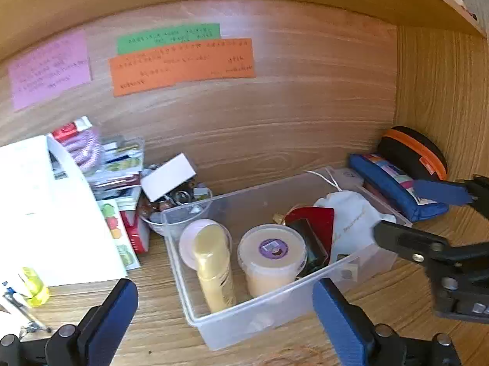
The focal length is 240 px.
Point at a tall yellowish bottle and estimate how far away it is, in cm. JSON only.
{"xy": [211, 253], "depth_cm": 17.8}
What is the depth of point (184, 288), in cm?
18.9
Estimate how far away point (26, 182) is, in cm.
16.1
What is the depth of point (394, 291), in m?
0.23
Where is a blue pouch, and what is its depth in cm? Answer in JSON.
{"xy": [395, 185], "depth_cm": 31.4}
